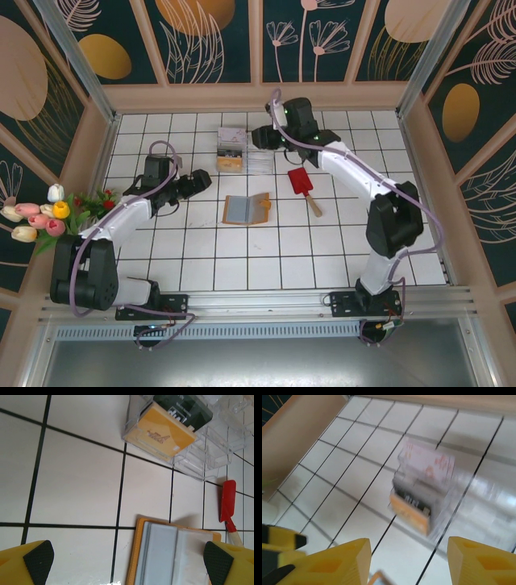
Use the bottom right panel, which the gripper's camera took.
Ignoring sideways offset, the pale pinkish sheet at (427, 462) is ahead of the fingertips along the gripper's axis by 180 mm.
